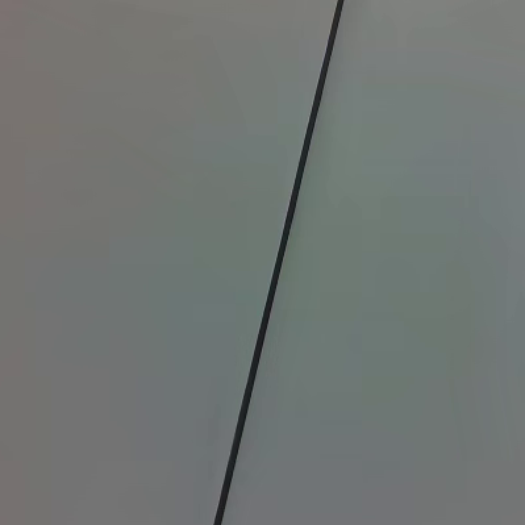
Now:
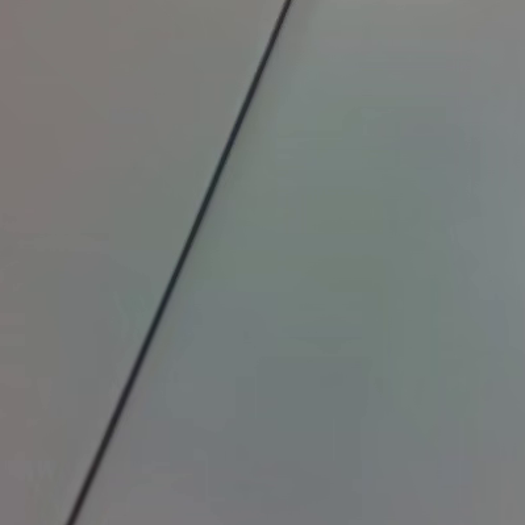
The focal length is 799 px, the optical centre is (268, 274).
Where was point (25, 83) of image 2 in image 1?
[114, 127]
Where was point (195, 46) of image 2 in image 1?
[260, 68]
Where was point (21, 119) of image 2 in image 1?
[116, 160]
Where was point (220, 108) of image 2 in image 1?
[291, 122]
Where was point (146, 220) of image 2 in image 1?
[240, 236]
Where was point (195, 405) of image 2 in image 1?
[310, 399]
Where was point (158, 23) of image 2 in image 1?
[223, 51]
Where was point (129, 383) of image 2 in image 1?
[247, 386]
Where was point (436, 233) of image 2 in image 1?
[511, 209]
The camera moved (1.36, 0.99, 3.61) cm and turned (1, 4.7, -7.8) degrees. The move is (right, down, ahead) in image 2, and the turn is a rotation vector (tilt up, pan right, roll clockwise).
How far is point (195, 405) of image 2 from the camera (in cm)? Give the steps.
Match in image 1: (310, 399)
Lens distortion: small
Corrected for the turn = (310, 399) rotated by (-1, -4.7, 7.8) degrees = (226, 413)
Disparity in x = 226 - 195 = 31 px
Pixels from centre = 226 - 268 = -42 px
Depth = (focal length × move right - pixels from centre × move ahead) / disparity = (799 × 1.36 - (-42) × 3.61) / 31 = (1086.64 - (-151.62)) / 31 = 1238.26 / 31 = 39.9 cm
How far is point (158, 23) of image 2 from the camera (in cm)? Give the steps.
Match in image 1: (223, 51)
Lens distortion: small
Corrected for the turn = (223, 51) rotated by (-1, -4.7, 7.8) degrees = (187, 56)
Disparity in y = 56 - 23 = 33 px
Pixels from centre = 56 - 274 = -218 px
Depth = (focal length × move down - pixels from centre × move ahead) / disparity = (799 × 0.99 - (-218) × 3.61) / 33 = (791.01 - (-786.98)) / 33 = 1577.99 / 33 = 47.8 cm
